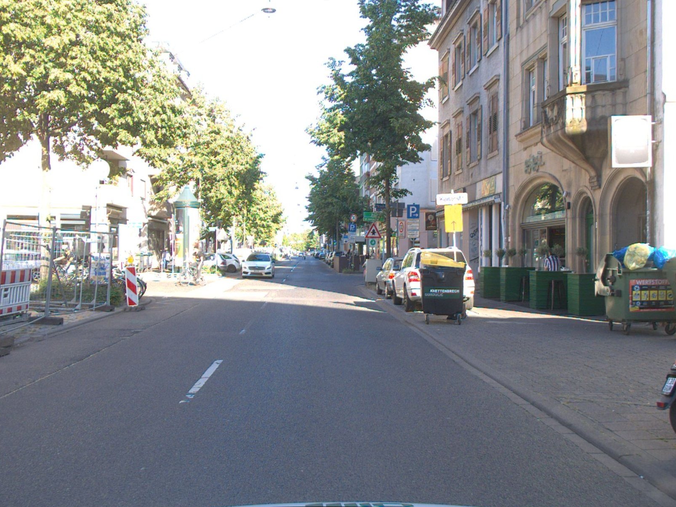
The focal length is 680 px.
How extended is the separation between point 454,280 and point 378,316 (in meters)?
2.87

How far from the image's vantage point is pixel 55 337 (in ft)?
42.0

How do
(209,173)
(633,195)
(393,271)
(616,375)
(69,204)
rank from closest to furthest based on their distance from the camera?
(616,375) → (633,195) → (393,271) → (69,204) → (209,173)

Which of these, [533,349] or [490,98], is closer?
[533,349]

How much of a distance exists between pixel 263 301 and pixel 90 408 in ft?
48.8

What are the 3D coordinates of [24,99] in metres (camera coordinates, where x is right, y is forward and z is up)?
(-8.66, 18.63, 4.04)

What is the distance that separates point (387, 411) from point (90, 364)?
4.76 meters

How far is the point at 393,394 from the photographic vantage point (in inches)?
302

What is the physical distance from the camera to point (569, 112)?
16.2 m

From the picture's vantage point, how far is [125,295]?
67.5ft

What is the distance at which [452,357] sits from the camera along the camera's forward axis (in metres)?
10.7

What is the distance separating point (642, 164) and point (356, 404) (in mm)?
9827

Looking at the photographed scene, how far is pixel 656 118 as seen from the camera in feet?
47.5

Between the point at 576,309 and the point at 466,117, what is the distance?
14.6 m

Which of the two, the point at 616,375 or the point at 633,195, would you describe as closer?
the point at 616,375

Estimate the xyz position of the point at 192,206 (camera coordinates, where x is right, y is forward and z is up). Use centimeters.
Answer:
(-900, 4184, 275)

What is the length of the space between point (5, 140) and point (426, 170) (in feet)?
111

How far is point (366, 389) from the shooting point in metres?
7.91

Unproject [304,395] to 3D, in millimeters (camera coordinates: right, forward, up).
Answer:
(-366, 7502, -1486)

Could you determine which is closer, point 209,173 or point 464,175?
point 464,175

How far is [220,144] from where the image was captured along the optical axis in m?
44.2

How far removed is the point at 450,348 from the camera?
11.7m

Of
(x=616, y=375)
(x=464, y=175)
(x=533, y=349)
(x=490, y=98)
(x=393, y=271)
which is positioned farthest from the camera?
(x=464, y=175)
